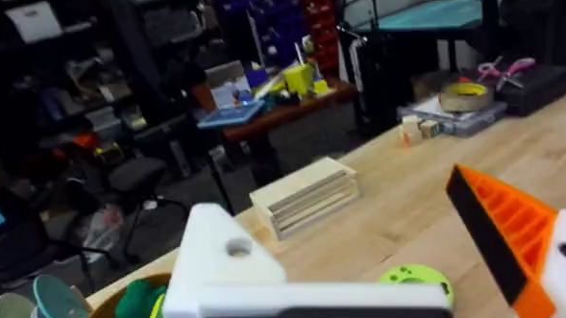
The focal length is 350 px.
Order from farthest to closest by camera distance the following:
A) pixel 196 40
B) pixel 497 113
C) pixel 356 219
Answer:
pixel 196 40, pixel 497 113, pixel 356 219

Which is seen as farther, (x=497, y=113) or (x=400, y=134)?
(x=400, y=134)

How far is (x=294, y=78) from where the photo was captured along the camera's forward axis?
177.3 cm

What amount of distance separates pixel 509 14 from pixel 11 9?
3711 millimetres

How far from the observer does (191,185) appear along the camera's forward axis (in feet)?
10.315

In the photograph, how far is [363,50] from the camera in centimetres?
256.2

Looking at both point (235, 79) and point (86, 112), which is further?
point (86, 112)

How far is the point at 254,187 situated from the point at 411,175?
2073 mm

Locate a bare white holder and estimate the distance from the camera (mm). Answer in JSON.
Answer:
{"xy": [221, 264], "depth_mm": 103}

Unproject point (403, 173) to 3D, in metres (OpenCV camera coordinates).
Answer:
(0.237, 0.028, 0.688)

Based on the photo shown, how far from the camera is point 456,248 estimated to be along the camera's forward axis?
0.481m

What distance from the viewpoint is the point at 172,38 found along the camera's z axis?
359.7cm

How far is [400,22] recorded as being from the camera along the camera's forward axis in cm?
225.5

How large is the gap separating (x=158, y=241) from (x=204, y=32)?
90.17 inches

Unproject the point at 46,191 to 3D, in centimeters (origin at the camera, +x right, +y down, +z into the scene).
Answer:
(-180.8, 25.0, 268.7)

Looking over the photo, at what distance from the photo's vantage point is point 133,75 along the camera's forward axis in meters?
3.509

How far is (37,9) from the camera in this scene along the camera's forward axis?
309.6cm

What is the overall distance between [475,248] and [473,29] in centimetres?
146.0
